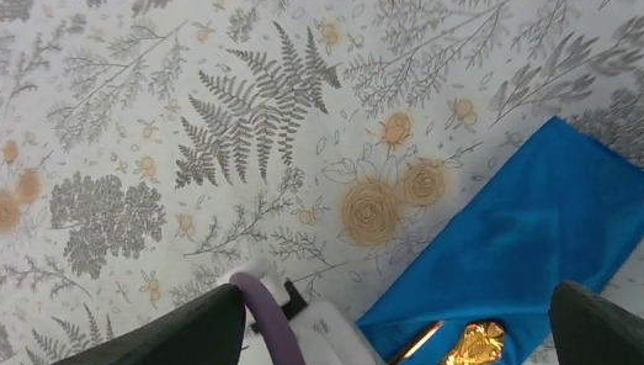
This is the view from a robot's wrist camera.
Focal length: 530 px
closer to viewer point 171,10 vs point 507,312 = point 507,312
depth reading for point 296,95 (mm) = 378
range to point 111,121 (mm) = 465
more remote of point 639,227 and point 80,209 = point 80,209
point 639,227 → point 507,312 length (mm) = 82
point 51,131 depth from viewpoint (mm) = 500
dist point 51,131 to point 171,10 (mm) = 160
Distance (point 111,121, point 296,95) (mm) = 175
